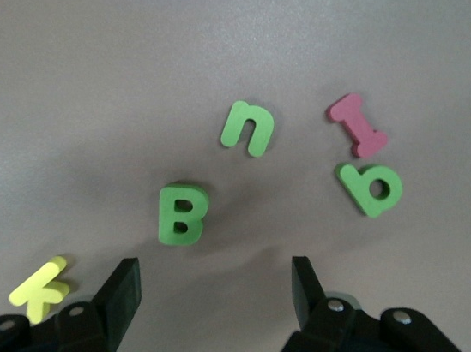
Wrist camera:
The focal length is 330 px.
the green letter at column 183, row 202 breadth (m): 0.02
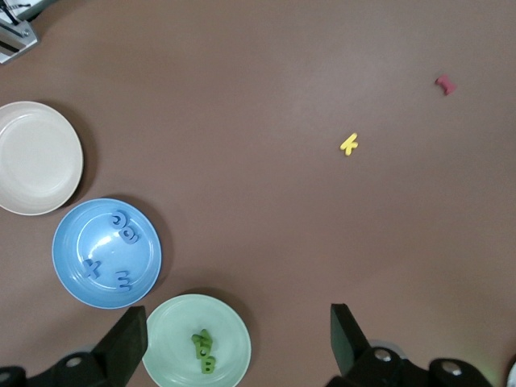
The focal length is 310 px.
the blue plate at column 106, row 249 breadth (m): 0.19
